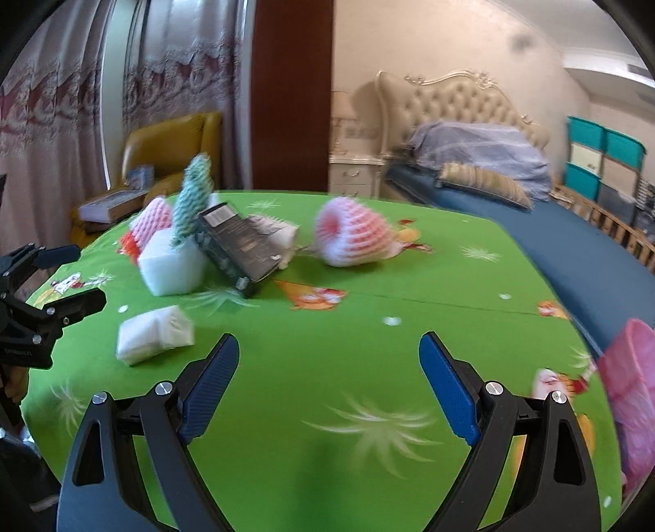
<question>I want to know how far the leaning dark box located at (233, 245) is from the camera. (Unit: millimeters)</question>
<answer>about 210 mm</answer>
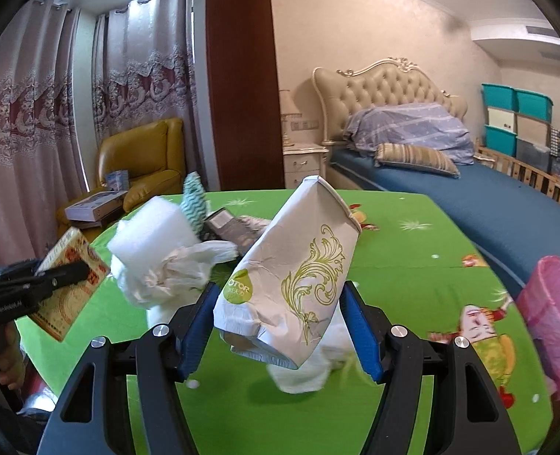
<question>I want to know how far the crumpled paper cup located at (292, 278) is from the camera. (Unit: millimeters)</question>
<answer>about 91 mm</answer>
